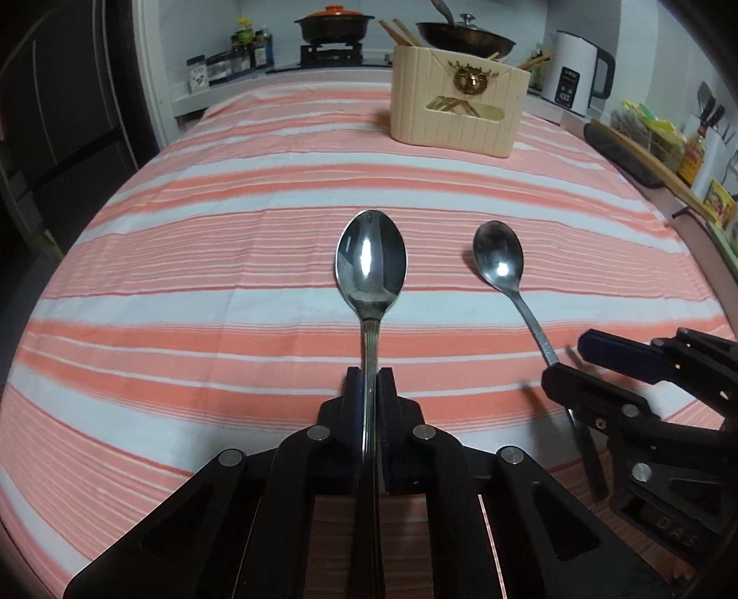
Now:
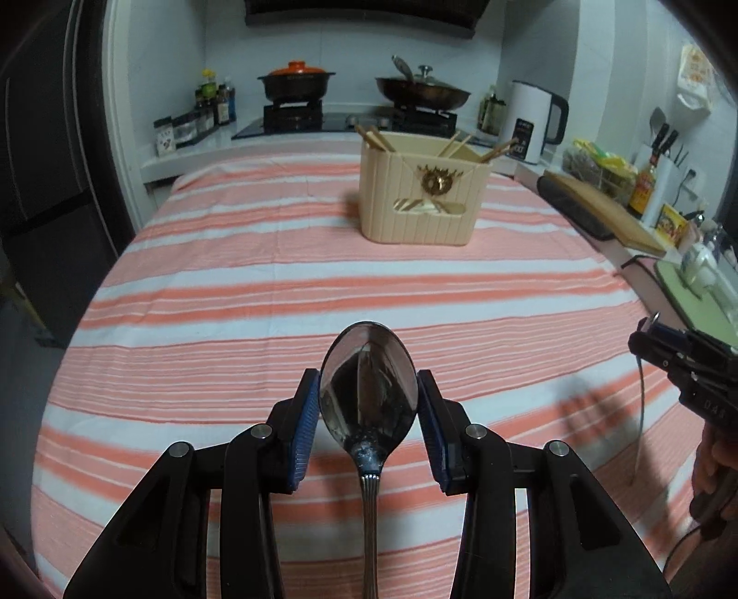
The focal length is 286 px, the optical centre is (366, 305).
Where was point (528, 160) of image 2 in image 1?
[575, 110]
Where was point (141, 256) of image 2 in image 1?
[159, 164]
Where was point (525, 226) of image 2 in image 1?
[570, 159]
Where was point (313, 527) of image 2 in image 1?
[256, 430]
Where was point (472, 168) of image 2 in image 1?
[508, 70]
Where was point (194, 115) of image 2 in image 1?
[229, 56]
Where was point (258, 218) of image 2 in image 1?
[282, 125]
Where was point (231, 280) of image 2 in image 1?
[241, 168]
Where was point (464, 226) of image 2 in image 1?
[503, 134]
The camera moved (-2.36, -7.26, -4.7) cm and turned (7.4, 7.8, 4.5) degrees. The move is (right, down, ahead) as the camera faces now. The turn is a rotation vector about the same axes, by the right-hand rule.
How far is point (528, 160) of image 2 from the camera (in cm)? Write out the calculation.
Match in image 1: (575, 110)
Lens distortion: too large to triangulate
Depth by eye ~ 64.5 cm
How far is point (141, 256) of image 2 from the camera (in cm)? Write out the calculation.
Match in image 1: (159, 164)
Lens distortion: too large to triangulate
Depth by eye ~ 32.8 cm
